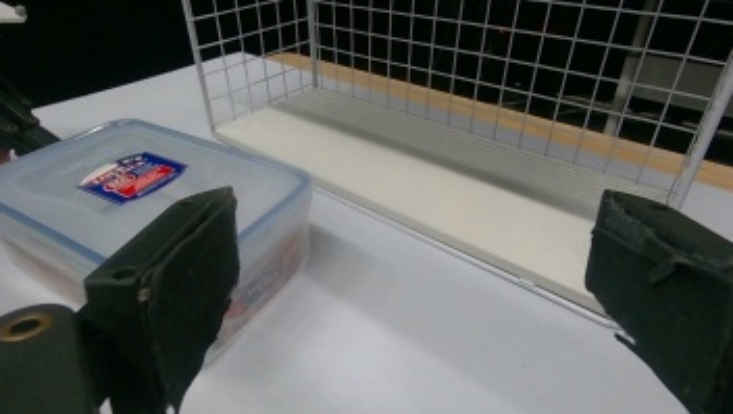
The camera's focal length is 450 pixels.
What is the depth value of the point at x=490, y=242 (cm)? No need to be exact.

~31 cm.

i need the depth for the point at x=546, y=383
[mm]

~240 mm.

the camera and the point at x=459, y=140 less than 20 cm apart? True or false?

False.

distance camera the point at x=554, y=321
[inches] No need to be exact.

~11 in.

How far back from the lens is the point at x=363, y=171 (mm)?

~392 mm.

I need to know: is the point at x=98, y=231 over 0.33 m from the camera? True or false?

False.

